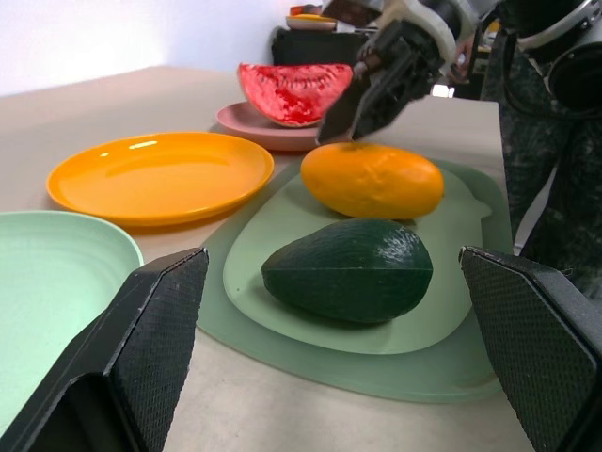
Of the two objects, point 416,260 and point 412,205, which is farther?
point 412,205

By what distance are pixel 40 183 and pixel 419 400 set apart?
358mm

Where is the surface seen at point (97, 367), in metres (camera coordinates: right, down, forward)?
(-0.031, 0.021, 0.056)

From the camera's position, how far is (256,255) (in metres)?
0.243

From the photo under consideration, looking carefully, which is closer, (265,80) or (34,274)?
(34,274)

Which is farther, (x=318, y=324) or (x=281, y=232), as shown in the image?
(x=281, y=232)

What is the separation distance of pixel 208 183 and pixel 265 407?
0.736ft

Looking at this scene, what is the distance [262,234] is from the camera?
265 millimetres

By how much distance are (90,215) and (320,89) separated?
12.98 inches

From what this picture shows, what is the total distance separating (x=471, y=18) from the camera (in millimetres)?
270

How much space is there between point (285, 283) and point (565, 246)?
2.897 ft

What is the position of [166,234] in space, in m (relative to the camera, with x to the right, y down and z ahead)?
(-0.098, 0.004, 0.269)

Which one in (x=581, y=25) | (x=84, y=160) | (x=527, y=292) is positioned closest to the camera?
(x=527, y=292)

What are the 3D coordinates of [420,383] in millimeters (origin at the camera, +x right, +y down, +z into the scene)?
(54, 70, 167)

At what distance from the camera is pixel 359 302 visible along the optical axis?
0.173 m

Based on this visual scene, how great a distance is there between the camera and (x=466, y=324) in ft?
0.648

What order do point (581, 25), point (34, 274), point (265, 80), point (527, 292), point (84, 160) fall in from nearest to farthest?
point (527, 292)
point (34, 274)
point (581, 25)
point (84, 160)
point (265, 80)

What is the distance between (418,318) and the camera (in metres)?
0.199

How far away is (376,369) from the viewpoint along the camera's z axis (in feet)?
0.567

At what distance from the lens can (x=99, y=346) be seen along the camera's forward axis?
59mm

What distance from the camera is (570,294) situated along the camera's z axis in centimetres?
6.8

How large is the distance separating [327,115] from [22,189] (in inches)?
11.04

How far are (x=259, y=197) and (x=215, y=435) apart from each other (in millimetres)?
203
